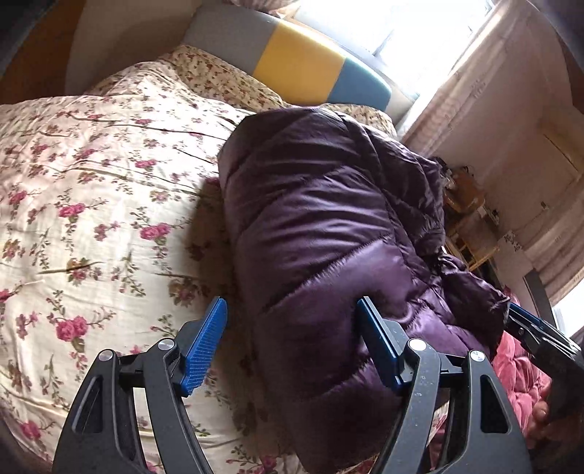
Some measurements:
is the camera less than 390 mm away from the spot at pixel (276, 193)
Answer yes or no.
Yes.

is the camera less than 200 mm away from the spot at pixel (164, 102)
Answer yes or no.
No.

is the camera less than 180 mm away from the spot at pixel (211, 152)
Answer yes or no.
No.

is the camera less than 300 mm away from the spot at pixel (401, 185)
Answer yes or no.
Yes.

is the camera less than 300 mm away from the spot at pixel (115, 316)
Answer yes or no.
Yes.

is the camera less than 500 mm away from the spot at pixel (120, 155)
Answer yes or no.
Yes.

